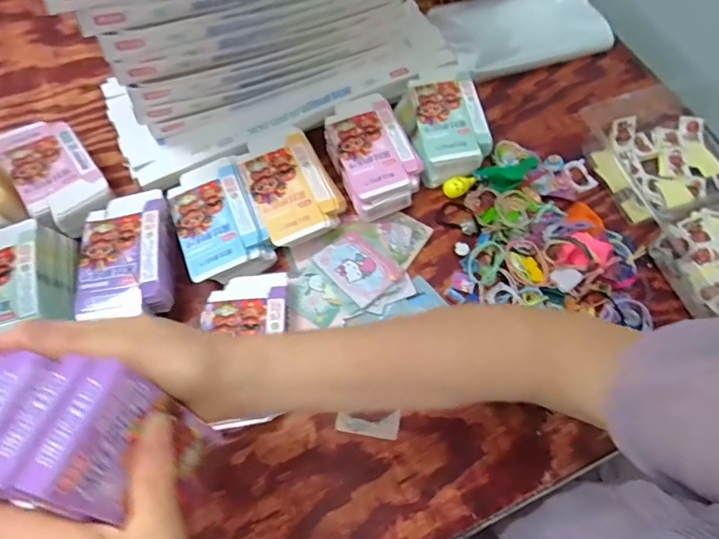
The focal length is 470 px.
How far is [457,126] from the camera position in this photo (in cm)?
58.2

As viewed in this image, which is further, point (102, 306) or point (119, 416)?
point (102, 306)

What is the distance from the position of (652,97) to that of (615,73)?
0.200 ft

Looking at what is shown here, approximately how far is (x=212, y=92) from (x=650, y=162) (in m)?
0.552

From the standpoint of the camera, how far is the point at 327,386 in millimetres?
306

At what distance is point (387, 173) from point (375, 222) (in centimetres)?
6.1

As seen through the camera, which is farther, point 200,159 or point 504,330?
point 200,159

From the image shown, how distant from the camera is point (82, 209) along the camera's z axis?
539 millimetres

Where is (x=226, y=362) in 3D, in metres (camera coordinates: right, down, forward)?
(-0.078, 0.054, 0.275)

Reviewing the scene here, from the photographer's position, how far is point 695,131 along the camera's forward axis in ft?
2.040

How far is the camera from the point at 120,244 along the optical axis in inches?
19.89

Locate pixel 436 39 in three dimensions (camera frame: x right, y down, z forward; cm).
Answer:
(10.6, -31.8, 64.9)

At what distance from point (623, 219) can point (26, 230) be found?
2.257ft

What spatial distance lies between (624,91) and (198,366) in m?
0.690

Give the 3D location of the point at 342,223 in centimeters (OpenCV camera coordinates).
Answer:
(-2.0, -5.6, 57.2)

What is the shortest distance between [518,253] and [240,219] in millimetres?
321

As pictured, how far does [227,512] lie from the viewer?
0.447m

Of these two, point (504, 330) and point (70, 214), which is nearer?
point (504, 330)

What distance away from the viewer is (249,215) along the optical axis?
21.06 inches

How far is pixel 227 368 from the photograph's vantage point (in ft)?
0.904

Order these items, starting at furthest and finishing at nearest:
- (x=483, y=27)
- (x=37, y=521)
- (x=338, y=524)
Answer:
1. (x=483, y=27)
2. (x=338, y=524)
3. (x=37, y=521)

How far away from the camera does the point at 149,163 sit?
0.578 metres

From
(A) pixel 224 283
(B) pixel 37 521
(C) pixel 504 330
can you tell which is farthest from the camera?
(A) pixel 224 283
